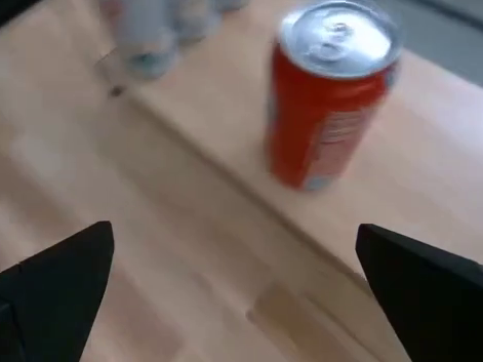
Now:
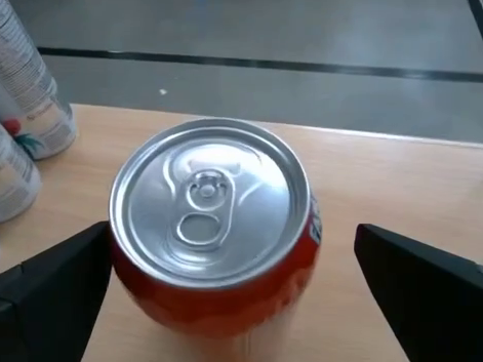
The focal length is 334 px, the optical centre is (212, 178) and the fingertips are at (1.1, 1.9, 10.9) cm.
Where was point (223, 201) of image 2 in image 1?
[345, 42]
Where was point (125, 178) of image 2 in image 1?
[302, 11]
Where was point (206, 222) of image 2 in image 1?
[332, 49]
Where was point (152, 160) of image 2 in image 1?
[318, 9]
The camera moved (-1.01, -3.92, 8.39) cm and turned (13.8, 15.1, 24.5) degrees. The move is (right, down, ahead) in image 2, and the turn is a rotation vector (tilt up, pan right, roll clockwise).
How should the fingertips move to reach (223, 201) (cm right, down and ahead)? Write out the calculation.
Match in image 1: (345, 42)
Lens distortion: small
Corrected for the turn = (345, 42) rotated by (-13.8, -15.1, -24.5) degrees = (204, 111)
Disparity in y = 111 − 201 = -90 px
Pixels from centre = 111 − 178 = -67 px
Depth = (focal length × move down − pixels from centre × move ahead) / disparity = (334 × (-3.92) − (-67) × 8.39) / (-90) = (-1309.28 − (-562.13)) / (-90) = -747.15 / (-90) = 8.3 cm
Right of the camera = (x − centre x) × depth / focal length = (223 − 212) × 8.3 / 334 = 0.3 cm
Down from the camera = (y − centre y) × depth / focal length = (201 − 178) × 8.3 / 334 = 0.6 cm
From the fingertips = (right, down, depth) − fingertips = (0.3, 0.6, 8.3) − (1.1, 1.9, 10.9) = (-0.8, -1.3, -2.6) cm
Is that point where the fingertips would close? no
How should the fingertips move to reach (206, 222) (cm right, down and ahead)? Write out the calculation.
Match in image 1: (332, 49)
Lens distortion: small
Corrected for the turn = (332, 49) rotated by (-13.8, -15.1, -24.5) degrees = (196, 120)
Disparity in y = 120 − 222 = -102 px
Pixels from centre = 120 − 178 = -58 px
Depth = (focal length × move down − pixels from centre × move ahead) / disparity = (334 × (-3.92) − (-58) × 8.39) / (-102) = (-1309.28 − (-486.62)) / (-102) = -822.66 / (-102) = 8.1 cm
Right of the camera = (x − centre x) × depth / focal length = (206 − 212) × 8.1 / 334 = -0.1 cm
Down from the camera = (y − centre y) × depth / focal length = (222 − 178) × 8.1 / 334 = 1.1 cm
From the fingertips = (right, down, depth) − fingertips = (-0.1, 1.1, 8.1) − (1.1, 1.9, 10.9) = (-1.2, -0.8, -2.8) cm
Is that point where the fingertips would close? maybe
